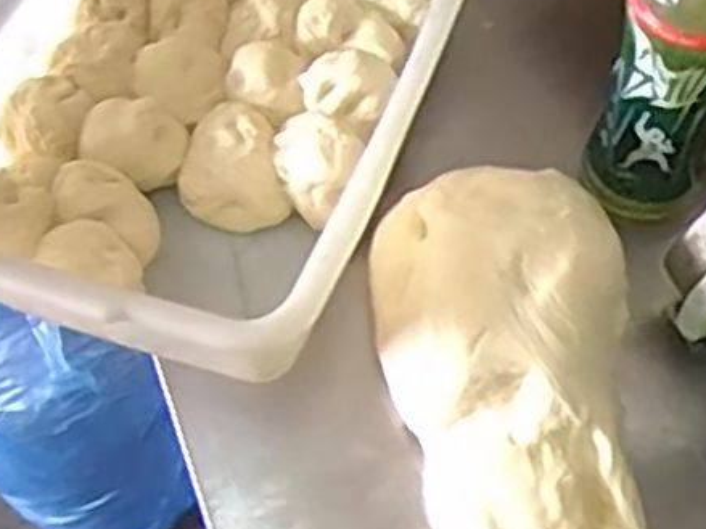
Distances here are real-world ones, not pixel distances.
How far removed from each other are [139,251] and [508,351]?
0.744ft

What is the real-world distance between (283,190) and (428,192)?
3.46 inches

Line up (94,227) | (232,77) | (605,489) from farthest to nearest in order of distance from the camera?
(232,77) > (94,227) > (605,489)

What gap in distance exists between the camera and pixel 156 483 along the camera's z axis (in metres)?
1.27

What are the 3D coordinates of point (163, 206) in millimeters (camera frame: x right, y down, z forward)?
(-118, -36, 681)

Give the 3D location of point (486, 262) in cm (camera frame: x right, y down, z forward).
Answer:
(6.9, -0.1, 57.7)

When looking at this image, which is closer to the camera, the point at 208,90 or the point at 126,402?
the point at 208,90

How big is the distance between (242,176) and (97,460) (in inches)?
24.35

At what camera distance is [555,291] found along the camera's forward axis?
562mm

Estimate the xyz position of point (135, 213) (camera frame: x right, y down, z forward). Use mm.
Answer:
(-127, -30, 640)

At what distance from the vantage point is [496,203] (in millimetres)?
597

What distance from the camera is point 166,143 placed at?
0.67m

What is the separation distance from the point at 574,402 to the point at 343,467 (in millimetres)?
126

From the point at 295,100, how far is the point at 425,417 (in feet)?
0.74

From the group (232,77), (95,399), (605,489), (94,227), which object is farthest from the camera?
(95,399)

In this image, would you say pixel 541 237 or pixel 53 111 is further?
pixel 53 111

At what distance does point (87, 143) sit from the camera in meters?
0.66

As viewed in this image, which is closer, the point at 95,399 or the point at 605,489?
the point at 605,489

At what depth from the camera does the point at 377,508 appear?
58.4 centimetres

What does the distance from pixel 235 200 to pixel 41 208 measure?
4.53 inches

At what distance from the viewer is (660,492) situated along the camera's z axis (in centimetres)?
60.5

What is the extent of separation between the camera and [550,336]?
0.56 meters

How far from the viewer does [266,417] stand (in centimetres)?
60.7
